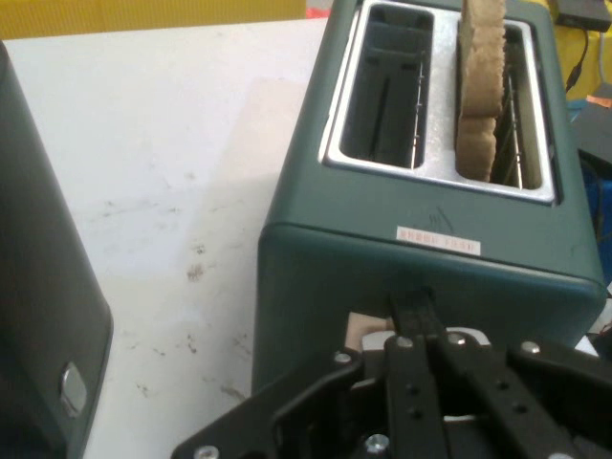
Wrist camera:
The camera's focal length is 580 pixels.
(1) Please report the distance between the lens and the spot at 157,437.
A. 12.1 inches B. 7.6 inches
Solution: A. 12.1 inches
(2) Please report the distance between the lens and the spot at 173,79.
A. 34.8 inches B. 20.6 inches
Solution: B. 20.6 inches
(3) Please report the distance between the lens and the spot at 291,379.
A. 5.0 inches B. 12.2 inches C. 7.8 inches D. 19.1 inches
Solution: A. 5.0 inches
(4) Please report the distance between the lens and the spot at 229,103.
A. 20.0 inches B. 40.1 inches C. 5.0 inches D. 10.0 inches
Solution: A. 20.0 inches
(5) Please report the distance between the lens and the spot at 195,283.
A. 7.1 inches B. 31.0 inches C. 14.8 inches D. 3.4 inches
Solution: C. 14.8 inches
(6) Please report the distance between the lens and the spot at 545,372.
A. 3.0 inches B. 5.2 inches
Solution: B. 5.2 inches
